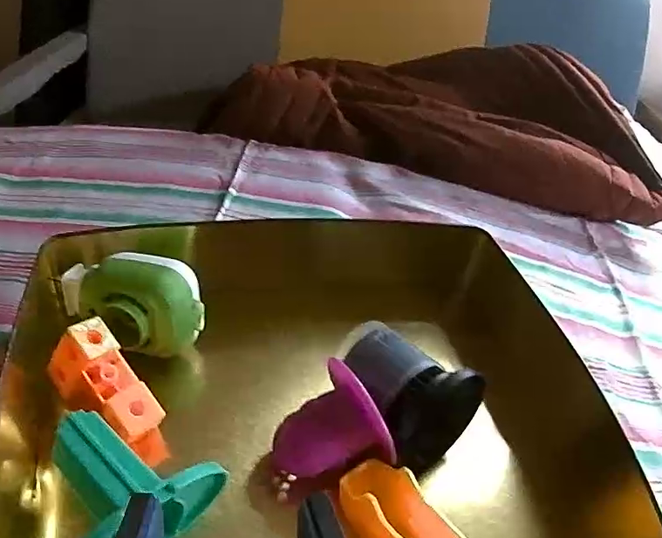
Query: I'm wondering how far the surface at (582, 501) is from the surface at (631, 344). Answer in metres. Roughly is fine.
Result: 0.20 metres
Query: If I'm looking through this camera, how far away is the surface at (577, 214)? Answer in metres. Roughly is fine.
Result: 0.53 metres
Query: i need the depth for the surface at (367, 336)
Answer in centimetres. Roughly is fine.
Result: 26 centimetres
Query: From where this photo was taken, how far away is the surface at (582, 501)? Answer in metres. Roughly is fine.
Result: 0.24 metres
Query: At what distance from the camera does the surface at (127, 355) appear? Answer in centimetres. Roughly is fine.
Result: 28 centimetres
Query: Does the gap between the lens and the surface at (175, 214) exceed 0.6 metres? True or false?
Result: false
